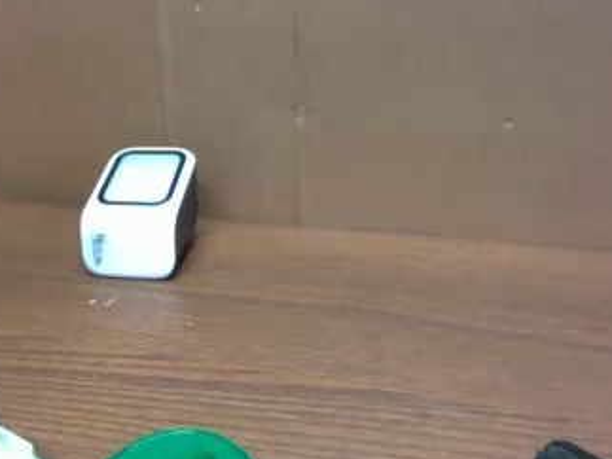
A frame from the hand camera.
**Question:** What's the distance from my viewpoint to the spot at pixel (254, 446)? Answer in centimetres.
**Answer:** 35.7 cm

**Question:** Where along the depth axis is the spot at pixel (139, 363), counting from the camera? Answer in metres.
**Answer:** 0.430 m

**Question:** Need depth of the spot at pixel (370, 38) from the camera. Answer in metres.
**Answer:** 0.576 m

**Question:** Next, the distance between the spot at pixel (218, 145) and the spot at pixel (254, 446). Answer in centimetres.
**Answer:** 37.5 cm

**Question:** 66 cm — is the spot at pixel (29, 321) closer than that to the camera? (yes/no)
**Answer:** Yes

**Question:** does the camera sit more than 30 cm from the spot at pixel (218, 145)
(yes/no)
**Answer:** Yes

